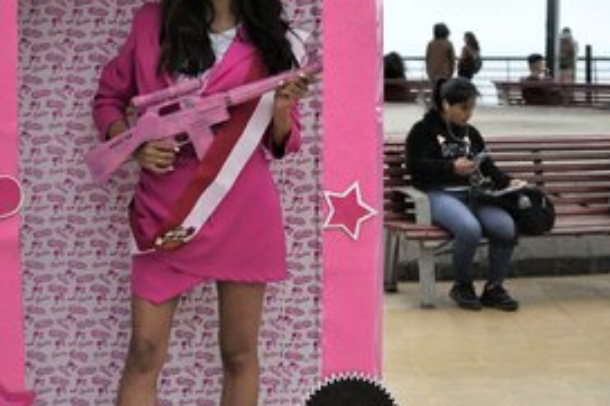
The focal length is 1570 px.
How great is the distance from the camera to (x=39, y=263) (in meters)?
4.34

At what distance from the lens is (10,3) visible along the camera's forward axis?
3893 mm

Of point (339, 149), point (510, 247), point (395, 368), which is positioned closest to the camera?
point (339, 149)

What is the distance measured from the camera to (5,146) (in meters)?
3.95

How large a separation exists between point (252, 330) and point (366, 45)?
82 cm

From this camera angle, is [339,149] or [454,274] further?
[454,274]

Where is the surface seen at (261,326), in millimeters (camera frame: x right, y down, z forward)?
(-122, 343, 4377)

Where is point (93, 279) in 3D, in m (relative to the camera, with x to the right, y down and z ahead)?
(-0.59, 0.21, 4.36)

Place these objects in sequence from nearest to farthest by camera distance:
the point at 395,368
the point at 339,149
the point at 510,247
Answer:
1. the point at 339,149
2. the point at 395,368
3. the point at 510,247

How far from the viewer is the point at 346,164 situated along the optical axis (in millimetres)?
3965

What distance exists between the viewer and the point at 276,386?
441cm

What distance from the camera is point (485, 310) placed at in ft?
29.3

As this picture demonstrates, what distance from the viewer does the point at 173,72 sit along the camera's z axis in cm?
402

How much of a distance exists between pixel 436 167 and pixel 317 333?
15.4 ft

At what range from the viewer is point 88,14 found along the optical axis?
4.30 meters

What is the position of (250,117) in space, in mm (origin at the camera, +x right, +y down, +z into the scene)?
(-140, -218, 4007)

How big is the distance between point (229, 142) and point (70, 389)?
0.90m

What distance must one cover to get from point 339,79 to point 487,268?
220 inches

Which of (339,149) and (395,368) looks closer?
(339,149)

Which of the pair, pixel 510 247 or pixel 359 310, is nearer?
pixel 359 310

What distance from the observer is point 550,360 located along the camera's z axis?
766 centimetres

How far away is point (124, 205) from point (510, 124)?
1420 centimetres

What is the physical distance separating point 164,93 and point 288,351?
871mm
